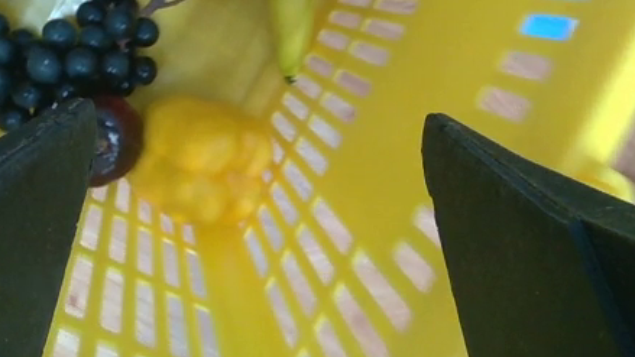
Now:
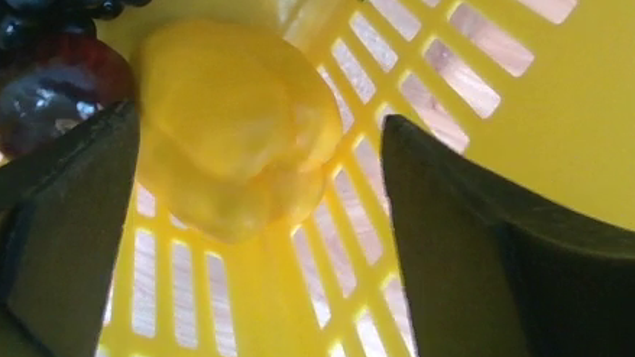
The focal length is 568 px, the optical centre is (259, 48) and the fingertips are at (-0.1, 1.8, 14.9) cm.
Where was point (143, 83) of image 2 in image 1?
[147, 125]
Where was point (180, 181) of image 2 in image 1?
[170, 182]
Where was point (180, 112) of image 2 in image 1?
[169, 140]
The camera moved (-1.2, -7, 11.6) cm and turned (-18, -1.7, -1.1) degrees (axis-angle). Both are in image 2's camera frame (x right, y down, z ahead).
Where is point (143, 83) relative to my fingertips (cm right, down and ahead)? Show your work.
Same point in image 1: (147, 125)
Lens distortion: small
Corrected for the turn = (147, 125) rotated by (18, 1.7, 1.1) degrees = (164, -57)
Shift in y = -57 − 83 = -140 px
Pixels from centre = -57 − 48 = -105 px
Depth = (focal length × move down − pixels from centre × move ahead) / shift = (568 × (-7) − (-105) × 11.6) / (-140) = (-3976 − (-1218)) / (-140) = -2758 / (-140) = 19.7 cm
Right of the camera = (x − centre x) × depth / focal length = (143 − 259) × 19.7 / 568 = -4.0 cm
Down from the camera = (y − centre y) × depth / focal length = (83 − 48) × 19.7 / 568 = 1.2 cm
From the fingertips = (right, down, depth) − fingertips = (-4.0, 1.2, 19.7) − (-0.1, 1.8, 14.9) = (-3.9, -0.6, 4.8) cm
Is that point where the fingertips would close? no
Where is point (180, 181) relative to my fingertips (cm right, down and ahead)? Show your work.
Same point in image 1: (170, 182)
Lens distortion: small
Corrected for the turn = (170, 182) rotated by (18, 1.7, 1.1) degrees = (188, -1)
Shift in y = -1 − 181 = -182 px
Pixels from centre = -1 − 48 = -49 px
Depth = (focal length × move down − pixels from centre × move ahead) / shift = (568 × (-7) − (-49) × 11.6) / (-182) = (-3976 − (-568.4)) / (-182) = -3407.6 / (-182) = 18.7 cm
Right of the camera = (x − centre x) × depth / focal length = (180 − 259) × 18.7 / 568 = -2.6 cm
Down from the camera = (y − centre y) × depth / focal length = (181 − 48) × 18.7 / 568 = 4.4 cm
From the fingertips = (right, down, depth) − fingertips = (-2.6, 4.4, 18.7) − (-0.1, 1.8, 14.9) = (-2.5, 2.6, 3.8) cm
Is that point where the fingertips would close? no
